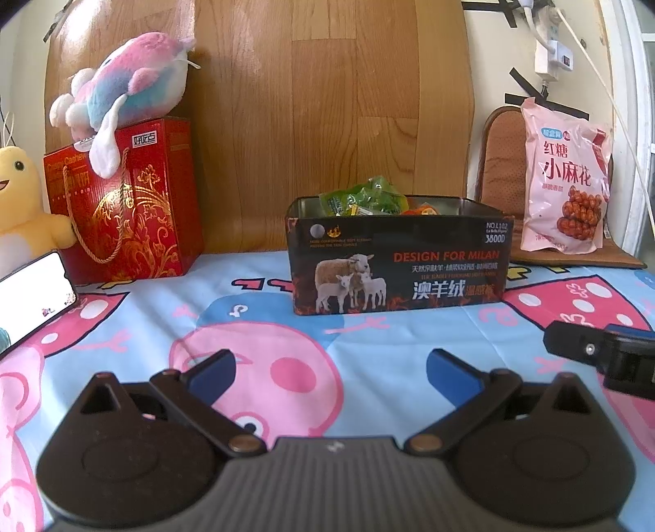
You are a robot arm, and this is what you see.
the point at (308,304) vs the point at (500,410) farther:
The point at (308,304).
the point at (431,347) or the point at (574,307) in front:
The point at (431,347).
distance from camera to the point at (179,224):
33.3 cm.
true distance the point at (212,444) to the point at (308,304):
19.5 cm.
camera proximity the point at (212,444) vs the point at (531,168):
The point at (212,444).
